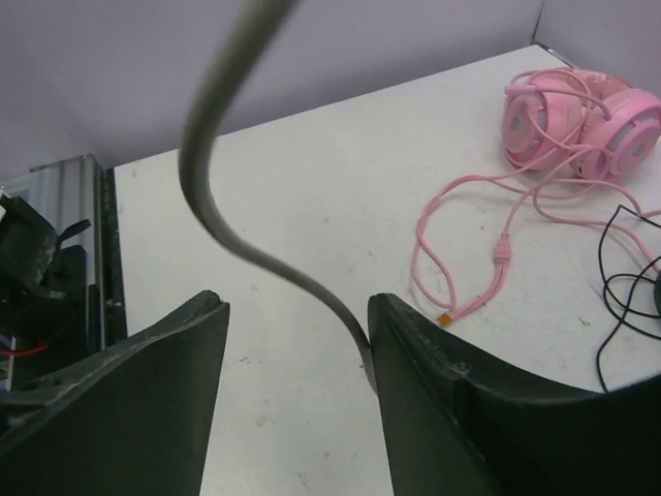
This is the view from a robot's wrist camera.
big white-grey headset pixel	No big white-grey headset in view
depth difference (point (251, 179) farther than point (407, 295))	0.130 m
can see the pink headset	Yes
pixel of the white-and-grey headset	Not in view
